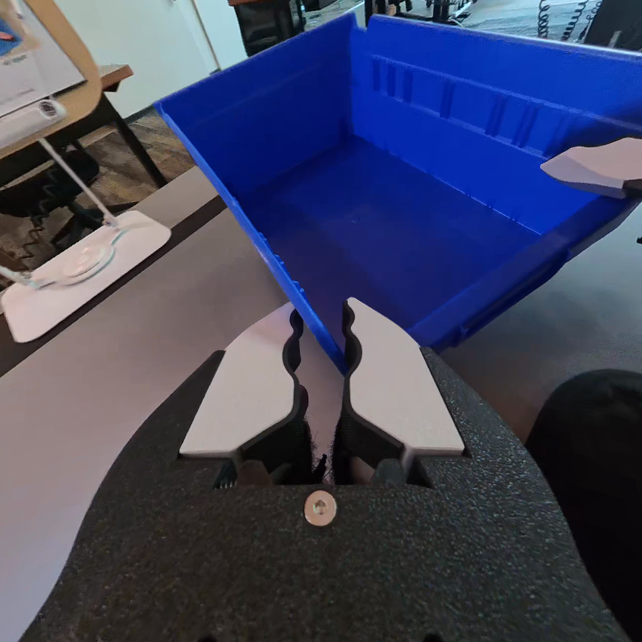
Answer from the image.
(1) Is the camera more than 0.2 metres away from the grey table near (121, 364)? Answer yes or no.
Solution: Yes.
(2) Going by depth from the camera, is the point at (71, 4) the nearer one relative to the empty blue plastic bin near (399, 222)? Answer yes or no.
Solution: No.
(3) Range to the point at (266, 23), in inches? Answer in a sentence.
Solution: Relative to the camera, the point at (266, 23) sits at a depth of 90.5 inches.
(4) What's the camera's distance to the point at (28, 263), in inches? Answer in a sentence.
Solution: In camera coordinates, the point at (28, 263) has a depth of 76.6 inches.
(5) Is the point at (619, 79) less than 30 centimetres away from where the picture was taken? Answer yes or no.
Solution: Yes.
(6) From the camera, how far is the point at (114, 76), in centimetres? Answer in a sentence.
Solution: Along the camera's viewing axis, the point at (114, 76) is 112.1 centimetres out.
